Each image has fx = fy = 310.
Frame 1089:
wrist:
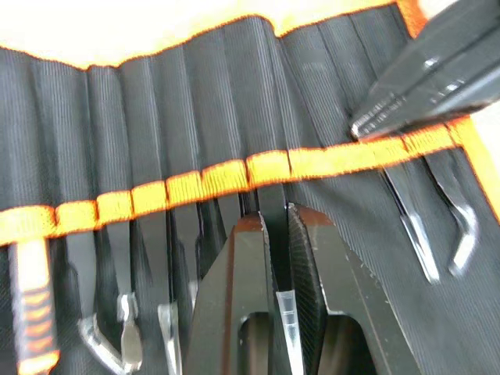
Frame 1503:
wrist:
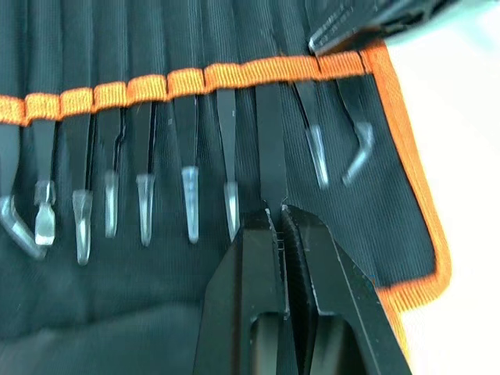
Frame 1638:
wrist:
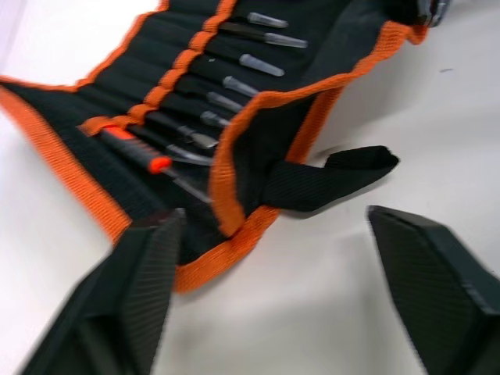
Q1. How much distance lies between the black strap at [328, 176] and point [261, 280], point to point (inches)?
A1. Approximately 1.9 inches

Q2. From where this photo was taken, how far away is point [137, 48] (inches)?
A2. Approximately 7.8 inches

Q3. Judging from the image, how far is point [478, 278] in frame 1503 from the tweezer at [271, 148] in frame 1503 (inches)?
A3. Approximately 3.2 inches

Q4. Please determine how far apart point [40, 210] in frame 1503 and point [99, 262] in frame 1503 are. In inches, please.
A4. Approximately 1.1 inches

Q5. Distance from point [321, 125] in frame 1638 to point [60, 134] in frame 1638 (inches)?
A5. Approximately 4.6 inches

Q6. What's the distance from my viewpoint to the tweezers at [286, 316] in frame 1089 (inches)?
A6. Approximately 3.7 inches

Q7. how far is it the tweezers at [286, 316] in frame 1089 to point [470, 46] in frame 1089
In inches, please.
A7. Approximately 3.9 inches

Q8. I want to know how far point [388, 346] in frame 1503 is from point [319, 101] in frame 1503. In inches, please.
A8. Approximately 3.5 inches

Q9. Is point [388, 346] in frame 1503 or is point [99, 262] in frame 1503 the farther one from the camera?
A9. Point [99, 262] in frame 1503

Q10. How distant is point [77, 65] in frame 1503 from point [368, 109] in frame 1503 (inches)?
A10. Approximately 4.6 inches

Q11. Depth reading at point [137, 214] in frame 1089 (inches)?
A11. Approximately 4.2 inches

